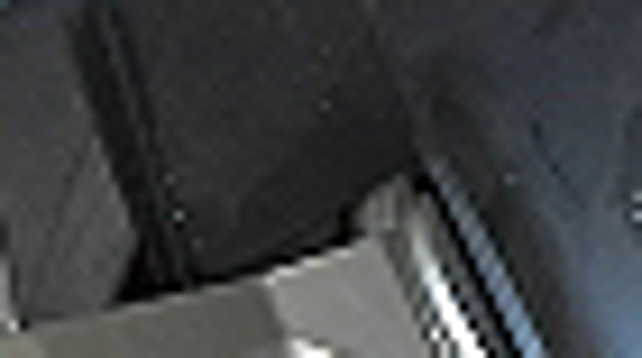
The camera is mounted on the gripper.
1. Straight-line distance, point 573,4 to point 453,59?
A) 66 mm
B) 129 mm
C) 17 mm
D) 34 mm
A)
2. in the picture how much farther away point 453,59 is than point 252,344
A) 80 mm
B) 187 mm
C) 122 mm
B)
3. How far away does point 591,4 sit from the point where this was shot?
A) 399 mm
B) 739 mm
A)
4. how far point 545,289 from point 463,142
A) 88 mm
B) 52 mm
C) 19 mm
D) 31 mm
A)
